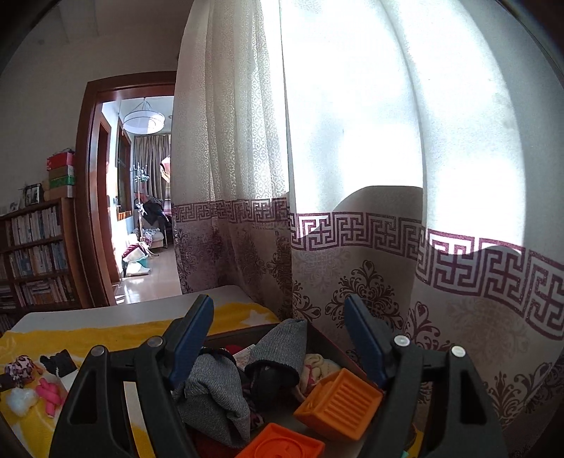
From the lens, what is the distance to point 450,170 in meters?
0.125

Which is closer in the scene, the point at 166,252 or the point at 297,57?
the point at 297,57

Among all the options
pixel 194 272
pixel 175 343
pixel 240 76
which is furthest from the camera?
pixel 194 272

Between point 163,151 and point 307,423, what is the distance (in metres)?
5.322

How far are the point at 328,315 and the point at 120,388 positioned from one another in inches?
11.91

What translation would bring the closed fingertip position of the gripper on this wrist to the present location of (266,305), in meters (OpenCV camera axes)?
(-0.027, 0.121, 0.375)

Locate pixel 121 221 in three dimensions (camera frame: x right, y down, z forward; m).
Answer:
(-2.524, -0.303, 2.824)

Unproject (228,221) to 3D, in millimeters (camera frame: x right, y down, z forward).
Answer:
(-119, -46, 518)

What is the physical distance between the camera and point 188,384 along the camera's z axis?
12.8 centimetres

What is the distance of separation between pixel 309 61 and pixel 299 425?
46.8 centimetres

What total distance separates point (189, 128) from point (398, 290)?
25.43 inches

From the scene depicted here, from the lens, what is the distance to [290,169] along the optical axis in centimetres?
27.4

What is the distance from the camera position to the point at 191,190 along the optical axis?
0.579 meters

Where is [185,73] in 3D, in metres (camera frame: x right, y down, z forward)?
(-0.291, -0.528, 0.487)

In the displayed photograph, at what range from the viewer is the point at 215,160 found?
0.495 metres

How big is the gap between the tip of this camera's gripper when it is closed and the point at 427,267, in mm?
134

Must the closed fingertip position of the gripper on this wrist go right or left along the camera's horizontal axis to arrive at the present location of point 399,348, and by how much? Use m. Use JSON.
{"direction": "right", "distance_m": 0.046}

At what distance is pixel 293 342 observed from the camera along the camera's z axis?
0.720 feet

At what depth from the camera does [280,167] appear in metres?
0.414

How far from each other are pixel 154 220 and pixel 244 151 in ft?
14.508

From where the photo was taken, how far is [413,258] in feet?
0.747

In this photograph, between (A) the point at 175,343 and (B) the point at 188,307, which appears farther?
(B) the point at 188,307

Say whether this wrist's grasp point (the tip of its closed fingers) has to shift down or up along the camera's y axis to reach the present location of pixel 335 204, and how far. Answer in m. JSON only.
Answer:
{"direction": "up", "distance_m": 0.085}

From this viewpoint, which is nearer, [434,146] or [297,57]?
[434,146]

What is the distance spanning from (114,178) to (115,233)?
0.812 metres

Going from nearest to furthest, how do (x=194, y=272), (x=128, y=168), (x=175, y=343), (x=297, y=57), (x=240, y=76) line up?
(x=175, y=343) < (x=297, y=57) < (x=240, y=76) < (x=194, y=272) < (x=128, y=168)

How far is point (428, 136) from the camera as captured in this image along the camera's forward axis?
13.6cm
